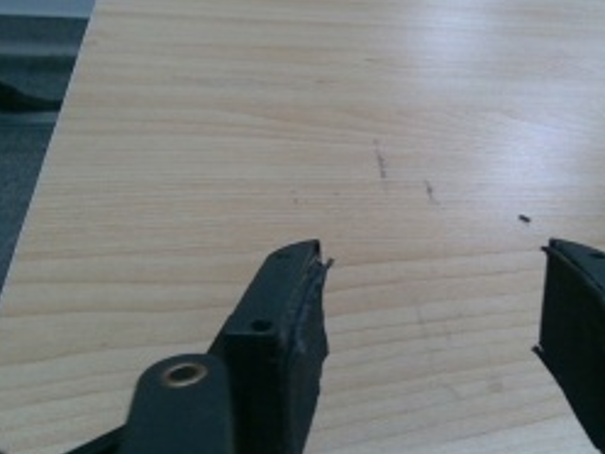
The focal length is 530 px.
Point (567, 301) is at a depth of 8.6 cm.
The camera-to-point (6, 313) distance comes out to 19.3 cm.
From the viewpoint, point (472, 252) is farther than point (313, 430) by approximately 5.5 cm.
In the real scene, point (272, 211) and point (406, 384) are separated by 9.5 cm, point to point.
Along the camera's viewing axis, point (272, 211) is 23.2 cm out.
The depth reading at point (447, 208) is 23.9 cm.
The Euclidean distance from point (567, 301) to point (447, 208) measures 15.6 cm.
